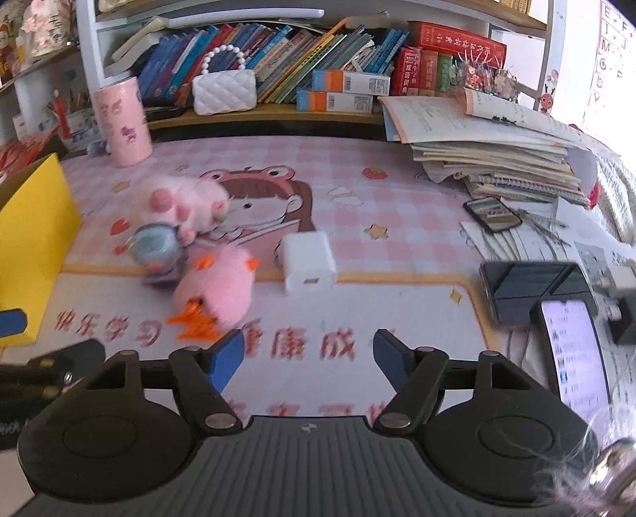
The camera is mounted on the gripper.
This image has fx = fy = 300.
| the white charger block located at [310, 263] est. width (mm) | 45 |
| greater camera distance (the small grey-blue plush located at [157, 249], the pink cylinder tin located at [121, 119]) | pink cylinder tin |
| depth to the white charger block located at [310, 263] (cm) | 24.9 |
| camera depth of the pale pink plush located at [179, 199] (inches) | 10.1 |
